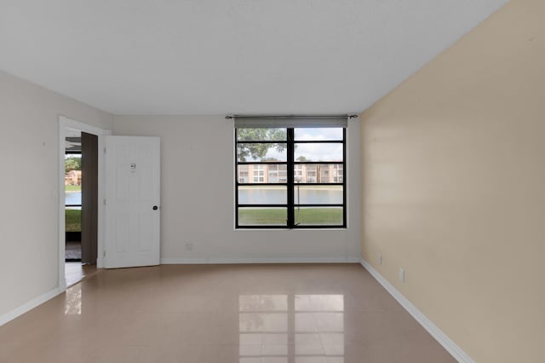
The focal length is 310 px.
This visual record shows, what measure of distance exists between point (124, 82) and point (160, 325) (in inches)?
101

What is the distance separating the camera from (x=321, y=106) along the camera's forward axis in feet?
14.7

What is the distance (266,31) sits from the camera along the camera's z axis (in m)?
2.20

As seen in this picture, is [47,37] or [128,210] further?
[128,210]

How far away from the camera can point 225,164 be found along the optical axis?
504 cm

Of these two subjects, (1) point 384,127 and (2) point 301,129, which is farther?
(2) point 301,129

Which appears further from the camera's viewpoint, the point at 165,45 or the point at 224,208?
the point at 224,208

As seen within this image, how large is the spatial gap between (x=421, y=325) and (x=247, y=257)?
2.81 meters

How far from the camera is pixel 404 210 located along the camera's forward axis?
340cm

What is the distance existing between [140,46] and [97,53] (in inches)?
17.2

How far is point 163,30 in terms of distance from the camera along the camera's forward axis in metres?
2.19

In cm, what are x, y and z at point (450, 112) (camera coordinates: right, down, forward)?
(145, -56, 250)

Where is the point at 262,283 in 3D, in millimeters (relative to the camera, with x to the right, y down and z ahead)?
(-130, 1356, 4078)

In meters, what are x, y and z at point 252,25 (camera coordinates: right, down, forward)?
(-0.14, -1.08, 2.12)

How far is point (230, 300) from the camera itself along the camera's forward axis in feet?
11.6

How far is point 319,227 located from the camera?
519cm

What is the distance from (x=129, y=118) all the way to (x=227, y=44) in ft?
10.7

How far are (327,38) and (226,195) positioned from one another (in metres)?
3.23

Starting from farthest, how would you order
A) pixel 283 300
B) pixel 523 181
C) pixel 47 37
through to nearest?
pixel 283 300
pixel 47 37
pixel 523 181

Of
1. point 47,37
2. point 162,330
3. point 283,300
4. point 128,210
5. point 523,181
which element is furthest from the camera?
point 128,210

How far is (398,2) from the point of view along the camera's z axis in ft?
6.04

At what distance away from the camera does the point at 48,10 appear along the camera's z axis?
1.93 m

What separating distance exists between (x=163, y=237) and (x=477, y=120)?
4.51 metres
